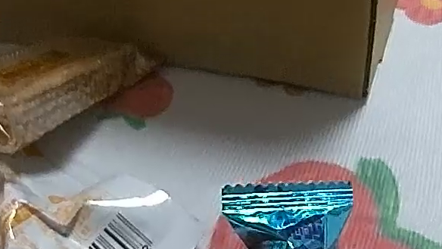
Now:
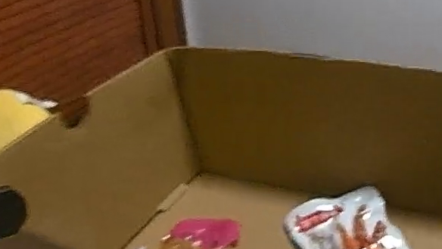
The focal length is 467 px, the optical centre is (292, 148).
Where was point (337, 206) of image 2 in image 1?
out of view
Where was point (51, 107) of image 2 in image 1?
out of view
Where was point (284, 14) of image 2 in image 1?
out of view
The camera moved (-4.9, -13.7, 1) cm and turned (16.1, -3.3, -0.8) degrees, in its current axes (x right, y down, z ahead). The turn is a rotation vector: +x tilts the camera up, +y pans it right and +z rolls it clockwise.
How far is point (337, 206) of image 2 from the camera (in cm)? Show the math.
Match in image 1: out of view, so can't triangulate
Depth by eye: about 36.5 cm
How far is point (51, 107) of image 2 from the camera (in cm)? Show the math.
Match in image 1: out of view, so can't triangulate
Depth by eye: about 74.1 cm
